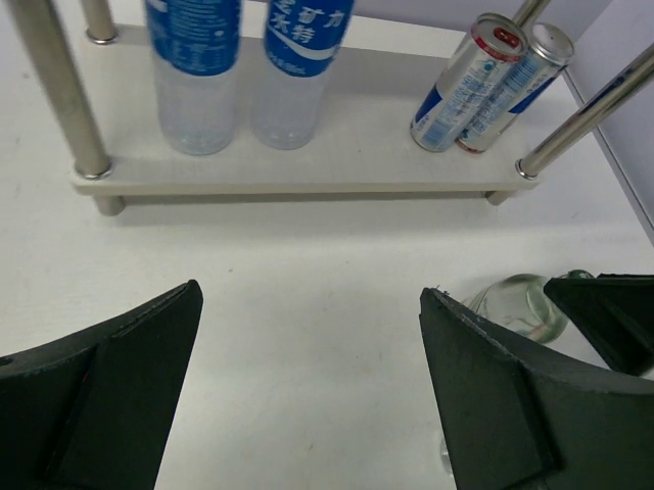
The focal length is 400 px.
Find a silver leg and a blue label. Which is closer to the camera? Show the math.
Silver leg: at (103, 33), depth ≈ 38.7 cm
Blue label: at (305, 30), depth ≈ 27.6 cm
Comparison: 27.6 < 38.7
Closer to the camera: blue label
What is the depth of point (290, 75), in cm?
31.0
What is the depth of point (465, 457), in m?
0.10
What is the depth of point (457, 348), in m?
0.11
